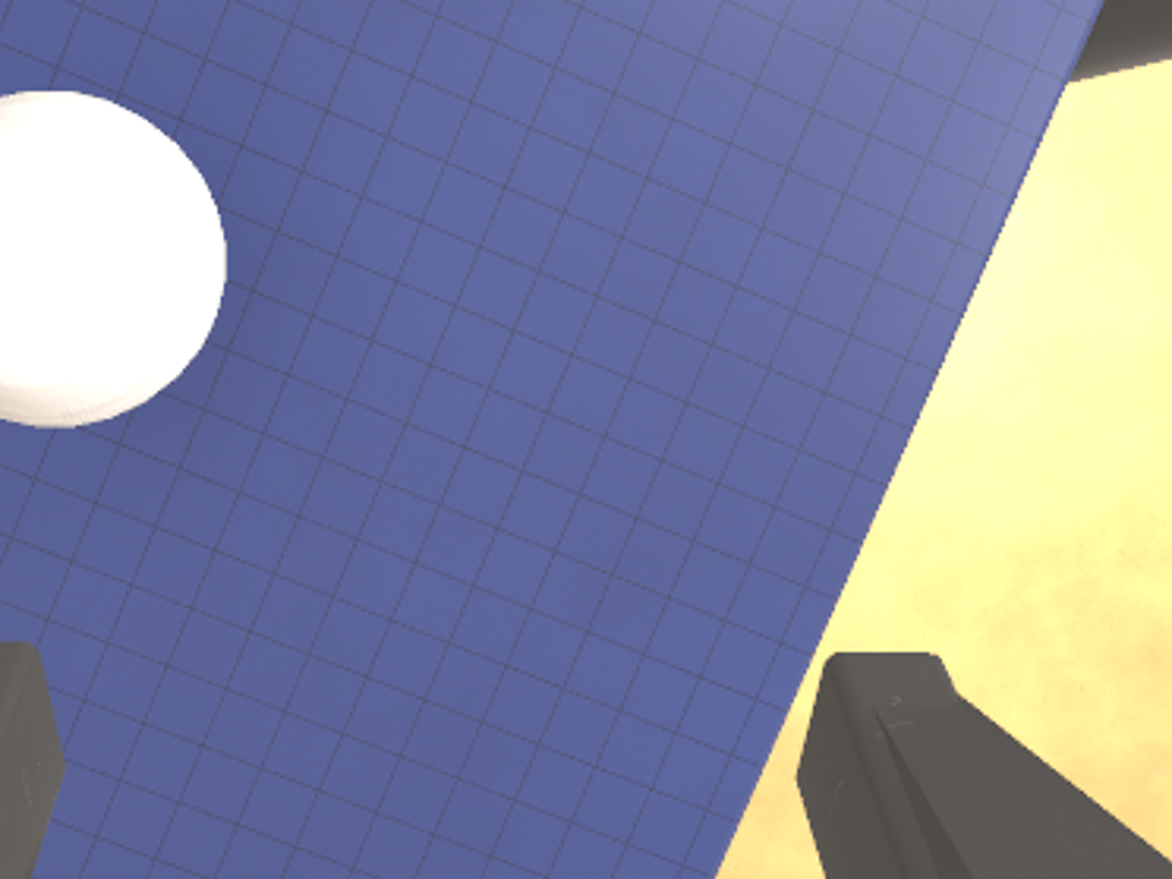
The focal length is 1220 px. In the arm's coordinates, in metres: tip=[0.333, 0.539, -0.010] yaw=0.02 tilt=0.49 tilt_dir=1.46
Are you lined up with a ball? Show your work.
Ball: at (48, 259)
Going straight down, the gripper lands at: (397, 520)
Gap right in the image ≈ -0.045 m
Gap up in the image ≈ 0.044 m
Image right, in the arm's axes = (cos(yaw), sin(yaw)) = (cos(0.02), sin(0.02)) = (1.000, 0.020)
Image up, in the arm's axes = (-sin(yaw), cos(yaw)) = (-0.020, 1.000)
Move = gap right * image right + gap up * image up = -0.045 * (1.000, 0.020) + 0.044 * (-0.020, 1.000) = (-0.046, 0.043) m
New position = tip + move = (0.333, 0.539) + (-0.046, 0.043) = (0.287, 0.582) m
Length of the move = sqrt((-0.046)^2 + 0.043^2) = 0.063 m
Lined up (within 0.02 m)? 0.063 >= 0.02, so no
